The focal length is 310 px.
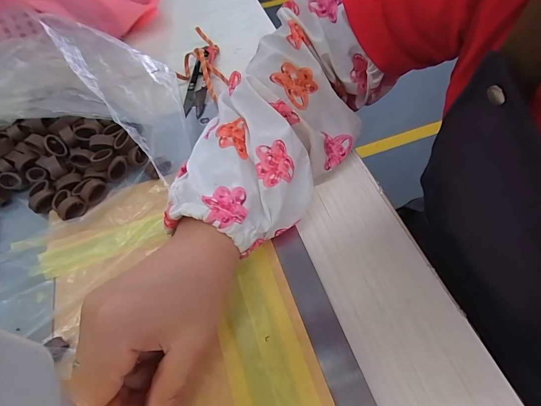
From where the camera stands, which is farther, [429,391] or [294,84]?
[294,84]

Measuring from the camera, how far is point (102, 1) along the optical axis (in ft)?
1.064

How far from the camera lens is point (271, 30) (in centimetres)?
38.6

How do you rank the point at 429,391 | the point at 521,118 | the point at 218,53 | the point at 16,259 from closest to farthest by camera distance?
the point at 521,118 → the point at 429,391 → the point at 16,259 → the point at 218,53

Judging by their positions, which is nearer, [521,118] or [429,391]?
[521,118]

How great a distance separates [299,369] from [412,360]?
0.070m

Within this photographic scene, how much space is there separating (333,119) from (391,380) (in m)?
0.182

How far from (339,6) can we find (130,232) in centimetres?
22.5

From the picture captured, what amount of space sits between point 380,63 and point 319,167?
0.288 ft

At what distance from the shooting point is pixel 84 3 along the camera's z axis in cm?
32.0

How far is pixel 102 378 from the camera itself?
0.136 meters

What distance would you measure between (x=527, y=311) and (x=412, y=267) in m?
0.067

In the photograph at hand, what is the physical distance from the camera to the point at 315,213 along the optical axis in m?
0.246

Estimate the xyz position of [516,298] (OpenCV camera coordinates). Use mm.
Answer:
(154, 59, 193)

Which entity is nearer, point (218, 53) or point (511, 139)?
point (511, 139)

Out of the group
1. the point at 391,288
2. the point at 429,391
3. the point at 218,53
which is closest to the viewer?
the point at 429,391

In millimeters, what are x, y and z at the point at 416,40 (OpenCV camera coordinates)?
(97, -109, 202)

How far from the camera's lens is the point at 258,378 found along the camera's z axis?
18.7 cm

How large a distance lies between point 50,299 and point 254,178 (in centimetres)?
16.7

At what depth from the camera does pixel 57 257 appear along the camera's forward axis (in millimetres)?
235

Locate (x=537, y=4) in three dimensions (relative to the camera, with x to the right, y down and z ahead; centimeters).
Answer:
(13.0, -9.7, 14.6)

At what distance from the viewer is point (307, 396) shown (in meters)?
0.183

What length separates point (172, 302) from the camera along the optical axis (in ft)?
0.500
